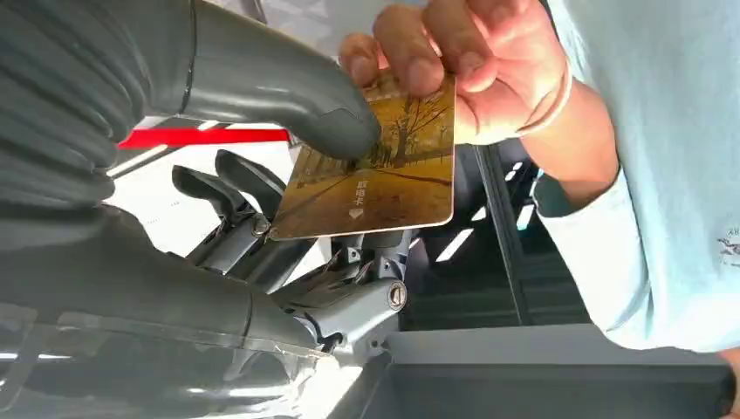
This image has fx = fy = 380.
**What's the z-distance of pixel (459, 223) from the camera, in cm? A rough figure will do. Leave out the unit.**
371

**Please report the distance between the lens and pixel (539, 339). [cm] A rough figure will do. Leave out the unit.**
313

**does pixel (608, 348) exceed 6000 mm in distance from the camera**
no

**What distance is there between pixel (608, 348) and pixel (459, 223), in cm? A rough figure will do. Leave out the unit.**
158

